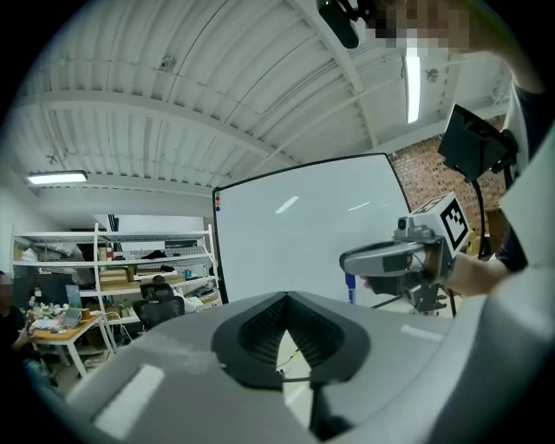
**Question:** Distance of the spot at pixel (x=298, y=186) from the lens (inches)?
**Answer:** 27.6 inches.

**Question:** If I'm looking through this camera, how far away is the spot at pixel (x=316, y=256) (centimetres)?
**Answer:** 63.9 centimetres.

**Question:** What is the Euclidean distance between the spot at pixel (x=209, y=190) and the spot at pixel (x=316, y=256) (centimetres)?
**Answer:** 271.2 centimetres.

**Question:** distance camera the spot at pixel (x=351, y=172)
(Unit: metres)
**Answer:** 0.669 metres.

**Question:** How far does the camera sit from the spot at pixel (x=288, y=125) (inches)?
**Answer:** 60.7 inches.

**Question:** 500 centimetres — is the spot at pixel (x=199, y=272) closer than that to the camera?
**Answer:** Yes.

